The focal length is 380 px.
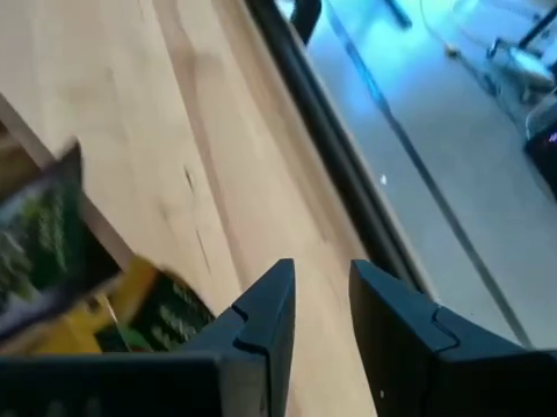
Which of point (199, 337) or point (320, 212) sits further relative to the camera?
point (320, 212)

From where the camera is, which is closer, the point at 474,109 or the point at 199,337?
the point at 199,337

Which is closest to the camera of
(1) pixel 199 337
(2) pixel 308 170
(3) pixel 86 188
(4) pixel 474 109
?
(1) pixel 199 337

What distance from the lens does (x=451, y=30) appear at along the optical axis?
2972 millimetres

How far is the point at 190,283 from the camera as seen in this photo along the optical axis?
0.208 metres

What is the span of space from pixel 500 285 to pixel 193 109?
69.11 inches

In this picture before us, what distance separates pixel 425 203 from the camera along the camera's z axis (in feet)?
5.692

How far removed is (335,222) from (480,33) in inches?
143.29

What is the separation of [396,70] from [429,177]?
2.790 feet

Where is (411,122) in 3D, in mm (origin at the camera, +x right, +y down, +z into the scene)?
(740, -480, 2064)

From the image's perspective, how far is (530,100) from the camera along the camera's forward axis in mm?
2779

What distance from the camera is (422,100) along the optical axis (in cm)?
223.6

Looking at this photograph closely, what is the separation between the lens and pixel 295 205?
26.5 cm

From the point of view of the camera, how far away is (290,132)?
0.303 m

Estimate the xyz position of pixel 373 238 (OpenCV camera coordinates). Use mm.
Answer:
(67, 21, 263)

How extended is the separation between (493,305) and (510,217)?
0.611 meters

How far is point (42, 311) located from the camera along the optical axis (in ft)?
0.439
